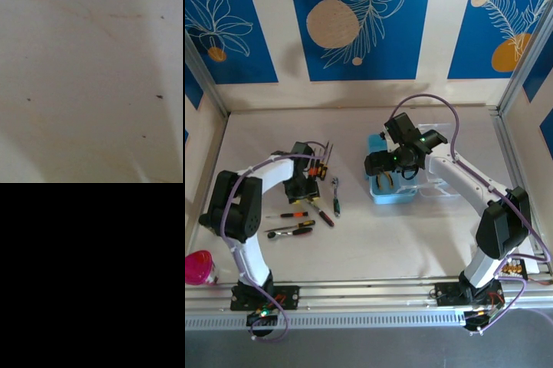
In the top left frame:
(1) How much is the distance from the tabletop at (89, 44) to the surface at (113, 20) in inches? Format: JSON
Solution: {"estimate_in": 0.3}
(2) Does the tabletop at (89, 44) sit beyond the 1.3 inches mark from the camera? Format: JSON
Solution: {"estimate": true}
(3) Quick one: depth of the surface at (116, 112) in inches? Format: JSON
Solution: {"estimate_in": 3.0}
(4) Depth reading at the surface at (72, 78) in inches? Format: JSON
Solution: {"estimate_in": 2.9}
(5) Now find how far the surface at (106, 1) is from the surface at (72, 78). (Unit: inches) Format: JSON
Solution: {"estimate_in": 0.8}
(6) Where along the depth axis is the surface at (115, 119), counting from the camera in inches? Format: JSON
Solution: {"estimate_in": 3.0}
(7) The surface at (106, 1) is less than 3.6 inches from camera, true? Format: JSON
Solution: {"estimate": true}
(8) Less than 1.2 inches from the camera: is that where the surface at (113, 20) is? Format: JSON
Solution: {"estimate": false}
